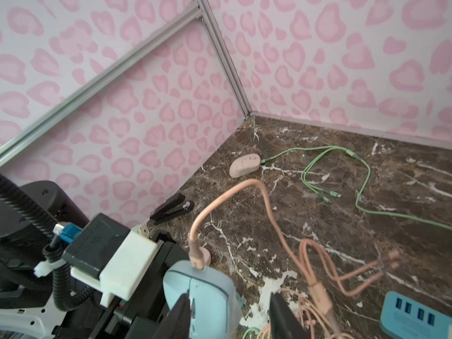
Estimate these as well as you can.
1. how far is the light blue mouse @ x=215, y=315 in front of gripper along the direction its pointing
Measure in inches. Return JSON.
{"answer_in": 0.6}
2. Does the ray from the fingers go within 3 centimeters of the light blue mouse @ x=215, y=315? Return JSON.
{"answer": false}
